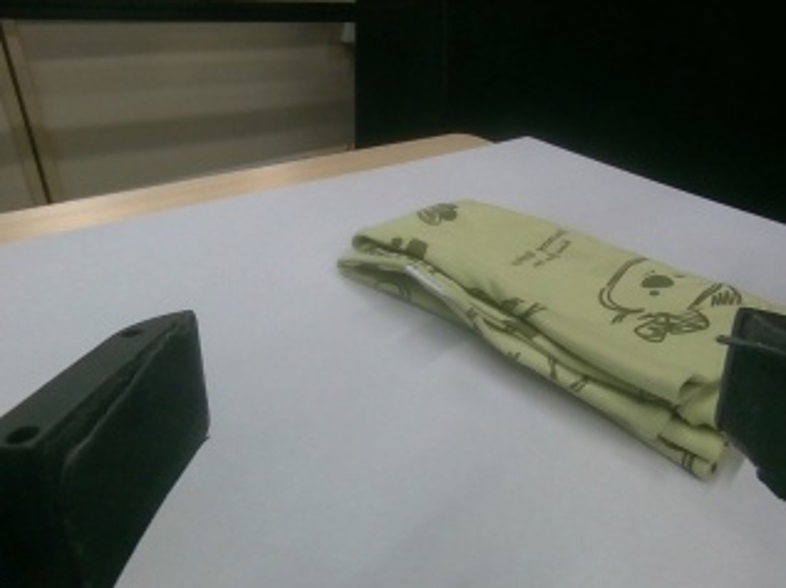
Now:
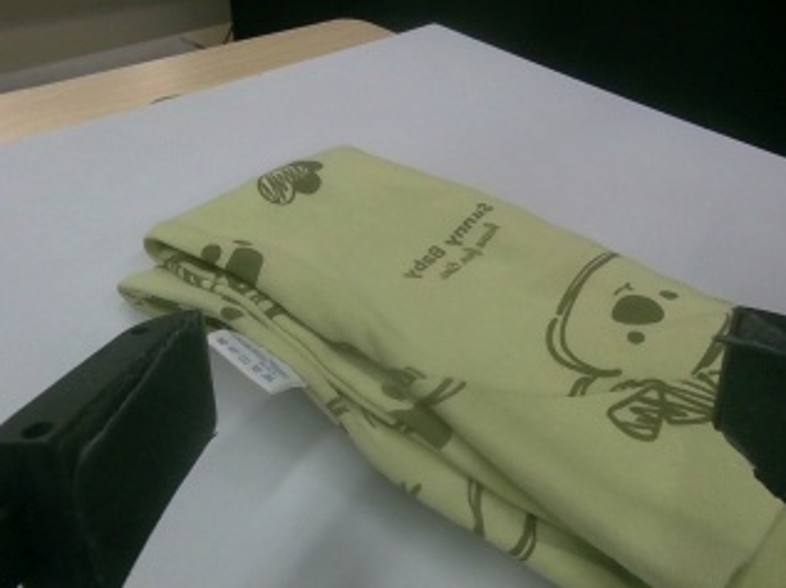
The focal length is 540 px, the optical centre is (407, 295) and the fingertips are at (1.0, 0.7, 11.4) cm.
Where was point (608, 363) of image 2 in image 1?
[636, 306]
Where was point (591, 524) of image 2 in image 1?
[620, 368]
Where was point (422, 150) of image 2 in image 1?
[519, 210]
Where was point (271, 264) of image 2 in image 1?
[432, 248]
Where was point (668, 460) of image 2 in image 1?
[668, 349]
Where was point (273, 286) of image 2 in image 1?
[433, 259]
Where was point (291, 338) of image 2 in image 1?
[444, 283]
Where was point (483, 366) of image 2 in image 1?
[559, 305]
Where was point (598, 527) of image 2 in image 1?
[625, 369]
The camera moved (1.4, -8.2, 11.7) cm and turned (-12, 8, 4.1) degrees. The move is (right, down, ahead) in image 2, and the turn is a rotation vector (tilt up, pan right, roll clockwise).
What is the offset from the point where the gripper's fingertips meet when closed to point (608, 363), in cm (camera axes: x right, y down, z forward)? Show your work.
Same point in image 1: (636, 306)
Lens distortion: small
Without the rotation = (636, 306) rotated by (12, -8, -4.1) degrees = (551, 180)
Shift in y = 180 - 363 = -183 px
Pixels from centre = 180 - 295 = -115 px
Depth = (focal length * move down - pixels from centre * move ahead) / shift = (540 * (-8.2) - (-115) * 11.7) / (-183) = (-4428 - (-1345.5)) / (-183) = -3082.5 / (-183) = 16.8 cm
Right of the camera = (x - centre x) * depth / focal length = (608 - 407) * 16.8 / 540 = 6.3 cm
Down from the camera = (y - centre y) * depth / focal length = (363 - 295) * 16.8 / 540 = 2.1 cm
From the fingertips = (right, down, depth) - fingertips = (6.3, 2.1, 16.8) - (1.0, 0.7, 11.4) = (5.3, 1.4, 5.4) cm
Between the fingers? no
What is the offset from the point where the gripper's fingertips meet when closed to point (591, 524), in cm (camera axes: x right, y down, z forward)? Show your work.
Same point in image 1: (620, 368)
Lens distortion: small
Without the rotation = (620, 368) rotated by (12, -8, -4.1) degrees = (537, 242)
Shift in y = 242 - 524 = -282 px
Pixels from centre = 242 - 295 = -53 px
Depth = (focal length * move down - pixels from centre * move ahead) / shift = (540 * (-8.2) - (-53) * 11.7) / (-282) = (-4428 - (-620.1)) / (-282) = -3807.9 / (-282) = 13.5 cm
Right of the camera = (x - centre x) * depth / focal length = (591 - 407) * 13.5 / 540 = 4.6 cm
Down from the camera = (y - centre y) * depth / focal length = (524 - 295) * 13.5 / 540 = 5.7 cm
From the fingertips = (right, down, depth) - fingertips = (4.6, 5.7, 13.5) - (1.0, 0.7, 11.4) = (3.6, 5.0, 2.1) cm
Between the fingers? no
